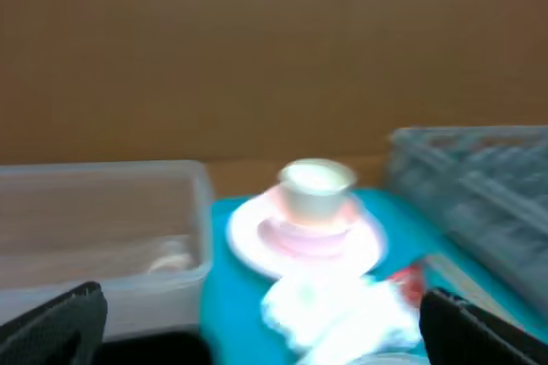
lateral correction for the cup at pixel x=317, y=178: 6.1 centimeters to the right
finger-to-pale pink plate at pixel x=276, y=262 gap: 26.9 centimeters
axial distance tip to the cup at pixel x=317, y=178: 27.8 centimeters
